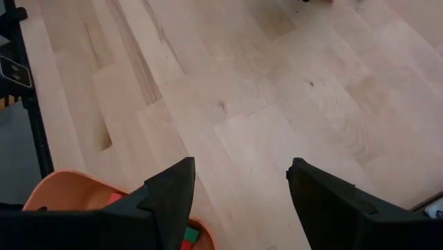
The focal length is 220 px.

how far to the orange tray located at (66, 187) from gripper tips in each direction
19.2 cm to the left, 9.9 cm down and 11.9 cm forward

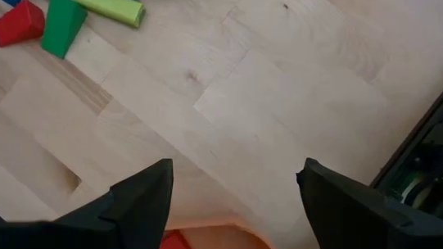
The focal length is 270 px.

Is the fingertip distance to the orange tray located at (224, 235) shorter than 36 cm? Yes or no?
Yes

